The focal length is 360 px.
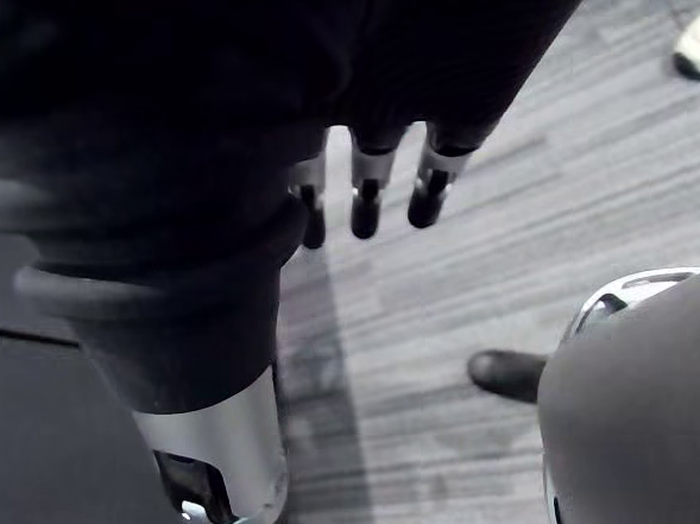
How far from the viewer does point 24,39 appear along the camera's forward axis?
33 mm

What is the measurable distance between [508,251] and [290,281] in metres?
0.40

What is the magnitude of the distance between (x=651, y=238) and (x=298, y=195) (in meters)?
0.54

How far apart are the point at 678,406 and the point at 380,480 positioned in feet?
1.71

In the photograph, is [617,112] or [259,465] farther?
[617,112]

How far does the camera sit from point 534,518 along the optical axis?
0.45m

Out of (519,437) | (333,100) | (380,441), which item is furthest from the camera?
(380,441)

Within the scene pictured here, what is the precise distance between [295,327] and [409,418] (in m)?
0.27

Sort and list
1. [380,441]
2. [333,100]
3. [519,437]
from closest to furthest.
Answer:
[333,100], [519,437], [380,441]

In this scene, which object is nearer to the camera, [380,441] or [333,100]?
[333,100]

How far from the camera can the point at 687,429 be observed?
0.361ft

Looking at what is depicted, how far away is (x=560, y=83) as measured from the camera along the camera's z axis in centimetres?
57.4

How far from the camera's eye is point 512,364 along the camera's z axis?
0.50m

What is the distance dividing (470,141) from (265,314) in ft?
0.26

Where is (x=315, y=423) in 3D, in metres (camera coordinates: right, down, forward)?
(-0.060, 0.285, 0.611)

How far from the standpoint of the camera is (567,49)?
582 millimetres

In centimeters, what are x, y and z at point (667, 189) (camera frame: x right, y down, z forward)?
(42.0, -9.6, 48.5)

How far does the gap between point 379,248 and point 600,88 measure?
405 millimetres

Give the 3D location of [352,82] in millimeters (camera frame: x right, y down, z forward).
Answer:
(0, -35, 70)

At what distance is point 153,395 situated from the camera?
0.06 meters

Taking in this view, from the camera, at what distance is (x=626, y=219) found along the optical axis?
495mm

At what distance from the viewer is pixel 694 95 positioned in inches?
19.57
